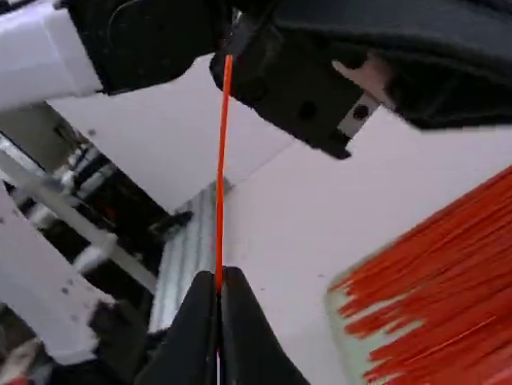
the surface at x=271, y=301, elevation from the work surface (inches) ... 0
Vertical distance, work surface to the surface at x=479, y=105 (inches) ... 11
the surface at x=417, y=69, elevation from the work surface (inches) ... 12
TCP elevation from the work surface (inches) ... 12
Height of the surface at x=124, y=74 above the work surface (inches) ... 14
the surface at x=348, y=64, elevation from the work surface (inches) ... 12
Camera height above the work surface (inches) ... 14
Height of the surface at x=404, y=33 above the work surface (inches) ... 13
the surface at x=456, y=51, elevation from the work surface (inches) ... 12
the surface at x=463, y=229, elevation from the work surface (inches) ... 0
